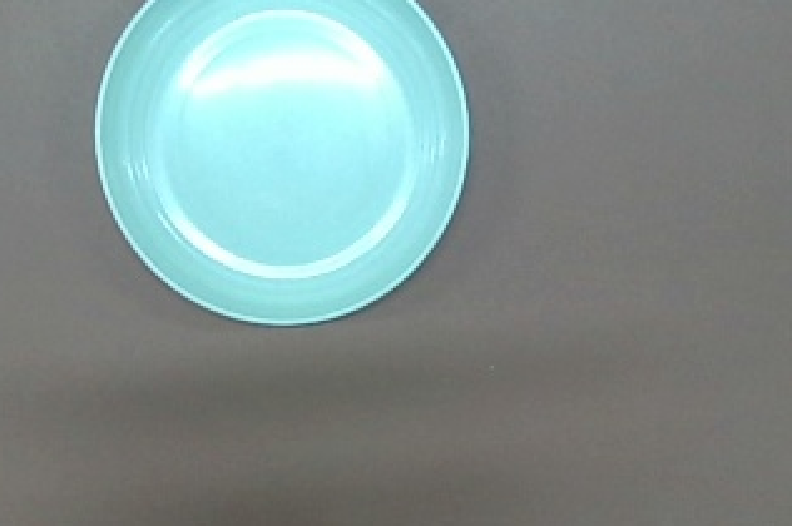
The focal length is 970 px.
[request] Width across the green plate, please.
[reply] 19.9cm.
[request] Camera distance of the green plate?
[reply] 53.0cm.
